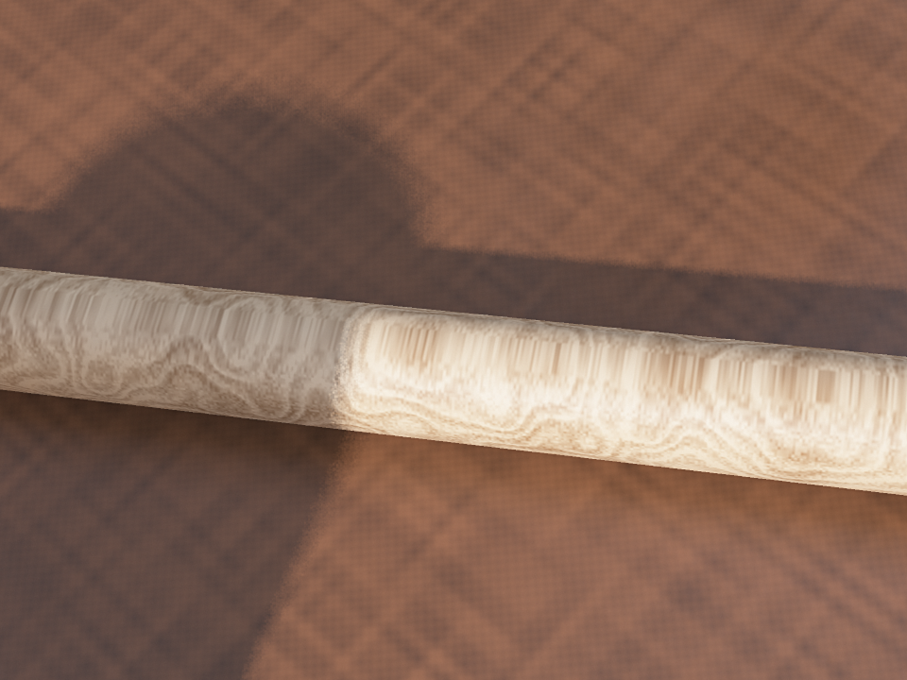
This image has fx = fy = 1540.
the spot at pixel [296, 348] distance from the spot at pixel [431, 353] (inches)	1.0
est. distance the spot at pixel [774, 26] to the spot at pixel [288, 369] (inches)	5.5
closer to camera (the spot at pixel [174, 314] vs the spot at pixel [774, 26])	spot at pixel [174, 314]
